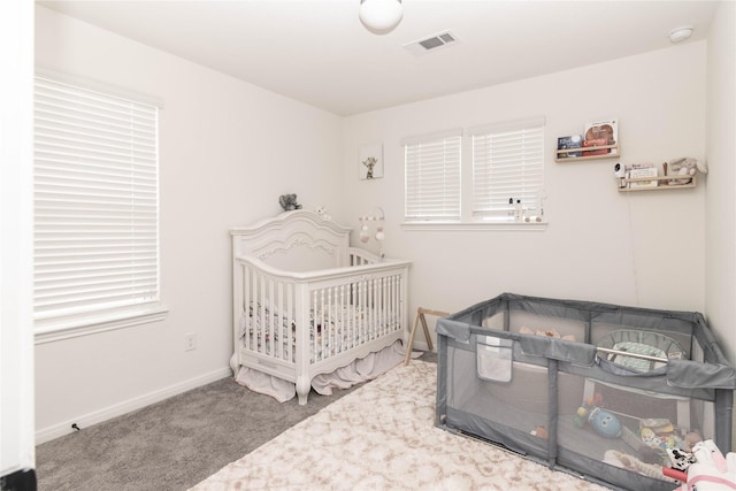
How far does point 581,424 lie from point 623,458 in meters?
0.18

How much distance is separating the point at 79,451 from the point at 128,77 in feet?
6.78

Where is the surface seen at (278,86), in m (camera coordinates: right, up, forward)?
(-0.71, 1.26, 3.09)

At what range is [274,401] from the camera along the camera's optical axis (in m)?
2.47

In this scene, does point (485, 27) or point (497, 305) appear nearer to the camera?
point (485, 27)

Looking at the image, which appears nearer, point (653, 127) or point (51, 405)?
point (51, 405)

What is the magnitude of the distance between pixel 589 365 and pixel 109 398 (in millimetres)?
2560

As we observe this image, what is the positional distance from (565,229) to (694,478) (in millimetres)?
1872

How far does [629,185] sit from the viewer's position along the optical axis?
2.51m

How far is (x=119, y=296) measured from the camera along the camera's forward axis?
233 cm

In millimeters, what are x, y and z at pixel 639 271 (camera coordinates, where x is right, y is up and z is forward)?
(1788, -174, 2564)

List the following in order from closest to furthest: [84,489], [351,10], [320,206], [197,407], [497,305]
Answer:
[84,489]
[351,10]
[197,407]
[497,305]
[320,206]

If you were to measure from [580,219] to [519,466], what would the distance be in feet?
5.69

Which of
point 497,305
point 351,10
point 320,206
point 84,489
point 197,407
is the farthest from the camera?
point 320,206

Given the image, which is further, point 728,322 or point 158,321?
point 158,321

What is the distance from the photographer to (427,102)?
341 cm

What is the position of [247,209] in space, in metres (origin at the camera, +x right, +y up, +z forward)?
(-0.93, 0.28, 3.02)

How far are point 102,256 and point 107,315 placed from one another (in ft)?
1.13

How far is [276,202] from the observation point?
3264 mm

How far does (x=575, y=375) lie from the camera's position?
1.74m

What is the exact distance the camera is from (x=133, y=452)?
1930 millimetres

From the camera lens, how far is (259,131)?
3.12 metres

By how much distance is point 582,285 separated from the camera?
2762mm
